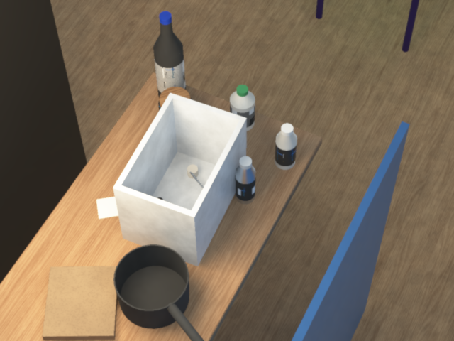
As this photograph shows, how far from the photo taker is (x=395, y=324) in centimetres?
306.0

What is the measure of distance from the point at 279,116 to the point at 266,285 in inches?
28.41

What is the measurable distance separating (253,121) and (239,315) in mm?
860

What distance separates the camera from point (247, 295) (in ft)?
10.253

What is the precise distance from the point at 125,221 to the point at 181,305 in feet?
0.802

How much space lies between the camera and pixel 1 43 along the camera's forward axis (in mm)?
2443

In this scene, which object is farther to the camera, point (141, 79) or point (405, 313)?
point (141, 79)

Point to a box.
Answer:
[80, 303]

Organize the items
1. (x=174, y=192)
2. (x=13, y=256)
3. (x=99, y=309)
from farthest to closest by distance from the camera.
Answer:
(x=13, y=256) > (x=174, y=192) > (x=99, y=309)

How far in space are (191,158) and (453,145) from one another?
1.400 meters

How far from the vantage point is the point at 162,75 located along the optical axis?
244.1 centimetres

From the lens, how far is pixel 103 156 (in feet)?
7.995

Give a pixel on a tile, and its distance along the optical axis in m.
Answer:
[107, 207], 2.343 m

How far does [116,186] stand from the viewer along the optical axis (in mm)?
2117

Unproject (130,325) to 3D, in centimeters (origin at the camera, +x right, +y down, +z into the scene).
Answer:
(-22.1, 35.4, 216.1)

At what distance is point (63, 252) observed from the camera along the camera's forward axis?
2.273m

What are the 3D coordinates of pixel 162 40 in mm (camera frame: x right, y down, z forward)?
(-161, -326, 2357)

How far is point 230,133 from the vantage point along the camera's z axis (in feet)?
7.474

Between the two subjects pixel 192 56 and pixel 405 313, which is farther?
pixel 192 56
